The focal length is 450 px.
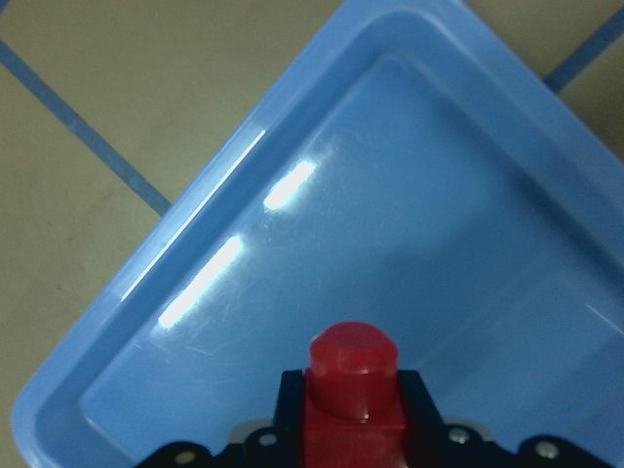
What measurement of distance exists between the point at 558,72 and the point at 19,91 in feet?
0.92

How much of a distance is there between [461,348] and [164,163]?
19.1cm

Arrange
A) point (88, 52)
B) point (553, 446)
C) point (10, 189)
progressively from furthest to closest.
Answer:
point (10, 189)
point (88, 52)
point (553, 446)

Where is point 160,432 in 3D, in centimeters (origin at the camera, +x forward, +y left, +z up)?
(27.8, 9.5, -12.1)

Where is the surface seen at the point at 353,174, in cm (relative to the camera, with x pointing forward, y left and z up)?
(23.6, -2.0, 3.2)

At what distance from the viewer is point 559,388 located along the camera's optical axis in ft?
0.81

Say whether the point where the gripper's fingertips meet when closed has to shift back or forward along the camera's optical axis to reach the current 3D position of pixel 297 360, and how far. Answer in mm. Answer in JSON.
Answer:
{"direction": "forward", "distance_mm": 99}

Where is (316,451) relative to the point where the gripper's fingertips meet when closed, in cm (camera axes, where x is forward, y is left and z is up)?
(-5.3, 1.2, 0.6)

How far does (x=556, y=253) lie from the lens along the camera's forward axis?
23.2 cm

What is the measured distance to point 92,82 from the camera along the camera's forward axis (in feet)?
0.80

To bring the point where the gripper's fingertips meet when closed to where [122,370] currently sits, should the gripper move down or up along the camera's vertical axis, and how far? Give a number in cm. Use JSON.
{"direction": "down", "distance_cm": 2.3}

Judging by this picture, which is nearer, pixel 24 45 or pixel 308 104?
pixel 308 104

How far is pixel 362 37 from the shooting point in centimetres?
20.0

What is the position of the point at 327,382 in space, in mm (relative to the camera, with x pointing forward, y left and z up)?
(131, -4, -43)

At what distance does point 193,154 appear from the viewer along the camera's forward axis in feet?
0.80

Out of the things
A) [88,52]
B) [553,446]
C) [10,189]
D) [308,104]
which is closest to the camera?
[553,446]

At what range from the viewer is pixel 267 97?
20.6 centimetres

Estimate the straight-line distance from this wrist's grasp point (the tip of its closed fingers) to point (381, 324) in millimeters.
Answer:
93

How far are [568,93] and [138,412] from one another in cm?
29.7

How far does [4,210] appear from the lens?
263mm

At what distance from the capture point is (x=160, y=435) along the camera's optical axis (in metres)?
0.28

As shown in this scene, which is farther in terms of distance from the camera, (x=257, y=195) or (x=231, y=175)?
(x=257, y=195)

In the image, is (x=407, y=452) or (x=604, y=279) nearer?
(x=407, y=452)

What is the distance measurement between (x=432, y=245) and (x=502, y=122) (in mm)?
69

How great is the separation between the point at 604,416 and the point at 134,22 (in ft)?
1.07

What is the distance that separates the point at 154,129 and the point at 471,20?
16.5 cm

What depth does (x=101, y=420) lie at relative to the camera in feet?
0.92
